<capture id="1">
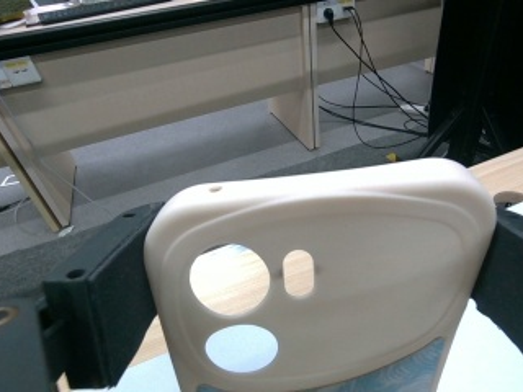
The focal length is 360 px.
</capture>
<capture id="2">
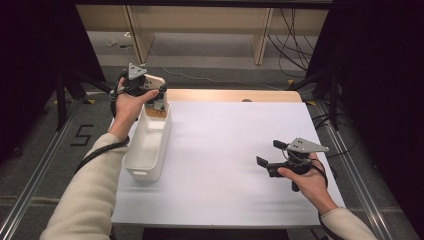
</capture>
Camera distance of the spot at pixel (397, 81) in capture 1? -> About 2276 mm
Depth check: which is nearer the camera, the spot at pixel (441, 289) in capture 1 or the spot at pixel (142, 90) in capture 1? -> The spot at pixel (441, 289) in capture 1
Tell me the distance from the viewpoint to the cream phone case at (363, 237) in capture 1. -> About 77 mm
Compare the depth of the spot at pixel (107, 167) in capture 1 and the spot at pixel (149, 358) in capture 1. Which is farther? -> The spot at pixel (107, 167) in capture 1
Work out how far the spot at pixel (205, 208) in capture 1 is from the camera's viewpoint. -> About 75 mm
